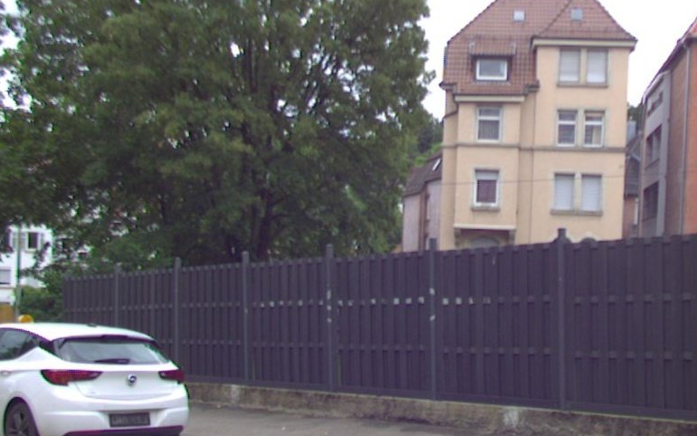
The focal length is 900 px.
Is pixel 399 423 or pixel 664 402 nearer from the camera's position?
pixel 664 402

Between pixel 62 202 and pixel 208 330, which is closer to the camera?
pixel 208 330

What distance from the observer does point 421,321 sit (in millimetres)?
11162

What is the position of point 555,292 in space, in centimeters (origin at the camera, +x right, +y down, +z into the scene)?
(228, 79, 972)

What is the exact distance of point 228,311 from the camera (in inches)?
553

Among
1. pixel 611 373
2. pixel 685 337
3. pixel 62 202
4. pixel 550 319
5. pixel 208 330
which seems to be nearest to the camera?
pixel 685 337

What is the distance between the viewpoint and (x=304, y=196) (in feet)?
77.8

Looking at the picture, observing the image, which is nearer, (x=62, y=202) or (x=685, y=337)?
(x=685, y=337)

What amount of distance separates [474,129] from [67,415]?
36428 mm

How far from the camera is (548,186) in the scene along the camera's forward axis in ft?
143

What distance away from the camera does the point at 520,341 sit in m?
10.1

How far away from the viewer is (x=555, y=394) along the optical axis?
9.65m

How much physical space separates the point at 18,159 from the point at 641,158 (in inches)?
1691

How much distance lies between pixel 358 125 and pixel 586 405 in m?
13.6

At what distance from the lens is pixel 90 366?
9.35 metres

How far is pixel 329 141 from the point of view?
2297 centimetres

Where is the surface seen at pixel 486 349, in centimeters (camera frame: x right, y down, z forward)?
(162, 148, 1035)

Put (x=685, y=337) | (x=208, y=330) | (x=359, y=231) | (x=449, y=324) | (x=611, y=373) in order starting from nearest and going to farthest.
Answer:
(x=685, y=337), (x=611, y=373), (x=449, y=324), (x=208, y=330), (x=359, y=231)

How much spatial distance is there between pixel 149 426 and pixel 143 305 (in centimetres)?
632

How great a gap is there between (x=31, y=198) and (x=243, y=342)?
1201 cm

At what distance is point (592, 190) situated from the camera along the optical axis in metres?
43.5

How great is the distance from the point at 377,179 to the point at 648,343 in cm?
1687

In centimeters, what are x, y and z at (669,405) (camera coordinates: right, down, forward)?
(321, 180, 866)
